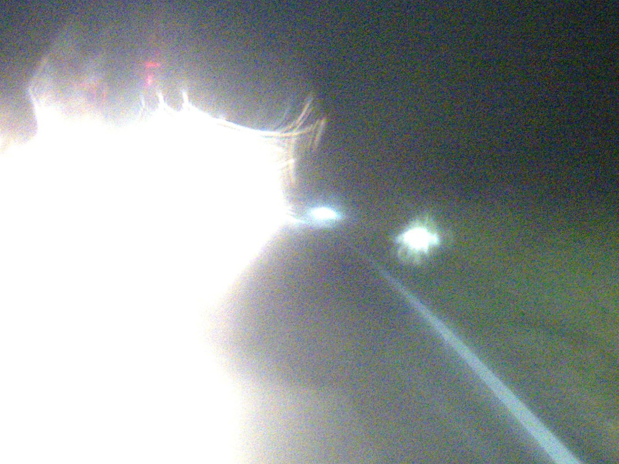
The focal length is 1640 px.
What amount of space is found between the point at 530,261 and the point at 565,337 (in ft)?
37.0

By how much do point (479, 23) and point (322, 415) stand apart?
44076 mm

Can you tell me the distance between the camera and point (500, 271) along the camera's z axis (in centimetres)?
2882

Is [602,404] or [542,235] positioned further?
[542,235]

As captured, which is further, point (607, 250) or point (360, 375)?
point (607, 250)

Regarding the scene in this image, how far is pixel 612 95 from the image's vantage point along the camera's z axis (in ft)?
113

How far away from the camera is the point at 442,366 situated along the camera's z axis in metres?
14.8

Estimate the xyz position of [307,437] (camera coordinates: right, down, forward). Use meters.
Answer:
(-0.01, 1.29, 10.32)

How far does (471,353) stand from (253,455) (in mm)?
6351

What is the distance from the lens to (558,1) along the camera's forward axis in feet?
131

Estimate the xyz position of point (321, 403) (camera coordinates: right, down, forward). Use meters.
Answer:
(0.09, 1.24, 11.95)

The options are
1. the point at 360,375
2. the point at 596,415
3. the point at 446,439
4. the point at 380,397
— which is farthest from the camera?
the point at 360,375

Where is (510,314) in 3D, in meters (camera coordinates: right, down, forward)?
(2.51, 1.02, 20.45)

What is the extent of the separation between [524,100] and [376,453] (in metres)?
38.6

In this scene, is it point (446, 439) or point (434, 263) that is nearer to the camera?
point (446, 439)

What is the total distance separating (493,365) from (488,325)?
4.31m

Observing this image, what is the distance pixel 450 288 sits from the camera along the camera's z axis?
24.9 m

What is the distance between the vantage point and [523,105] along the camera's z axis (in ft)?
156

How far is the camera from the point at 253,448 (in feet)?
31.8

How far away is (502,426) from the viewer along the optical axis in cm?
1073

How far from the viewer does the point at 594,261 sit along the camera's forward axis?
77.4 feet

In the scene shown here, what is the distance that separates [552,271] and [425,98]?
45901mm

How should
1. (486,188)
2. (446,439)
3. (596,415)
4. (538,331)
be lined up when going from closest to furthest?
(446,439) → (596,415) → (538,331) → (486,188)
